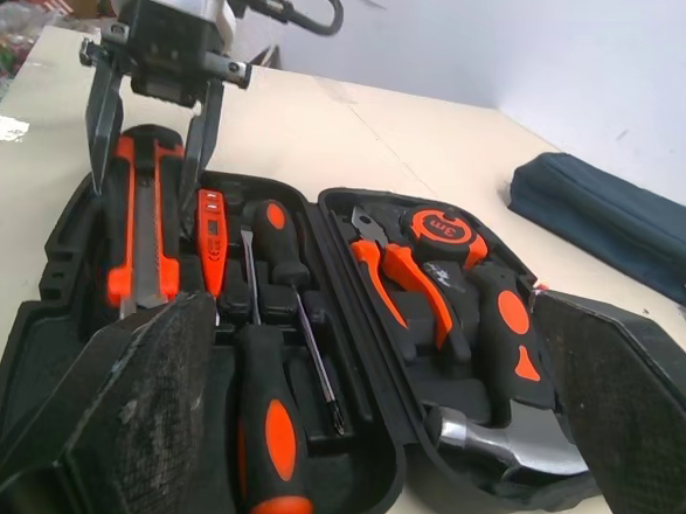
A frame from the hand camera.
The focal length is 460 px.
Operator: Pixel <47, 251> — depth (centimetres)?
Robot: 21.3 cm
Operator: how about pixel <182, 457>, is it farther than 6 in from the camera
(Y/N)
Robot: N
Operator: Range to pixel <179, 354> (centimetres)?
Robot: 7.6 cm
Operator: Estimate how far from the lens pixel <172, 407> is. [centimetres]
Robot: 7.2 cm
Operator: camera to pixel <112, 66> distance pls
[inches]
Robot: 9.2 in
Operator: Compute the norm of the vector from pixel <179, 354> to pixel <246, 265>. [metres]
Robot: 0.185 m
